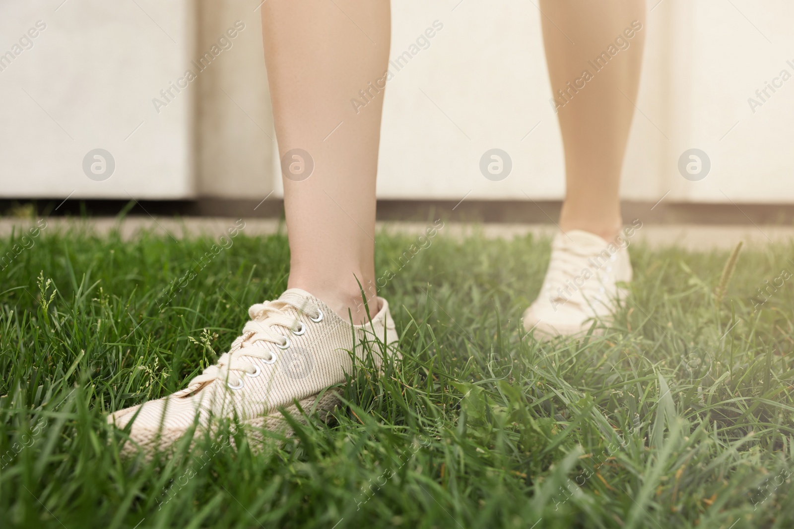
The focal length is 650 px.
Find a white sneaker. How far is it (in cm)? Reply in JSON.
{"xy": [265, 372], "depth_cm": 47.0}
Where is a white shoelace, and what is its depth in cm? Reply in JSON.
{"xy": [255, 336], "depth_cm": 49.3}
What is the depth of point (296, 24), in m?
0.516
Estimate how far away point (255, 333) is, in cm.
49.7
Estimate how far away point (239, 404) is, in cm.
44.9
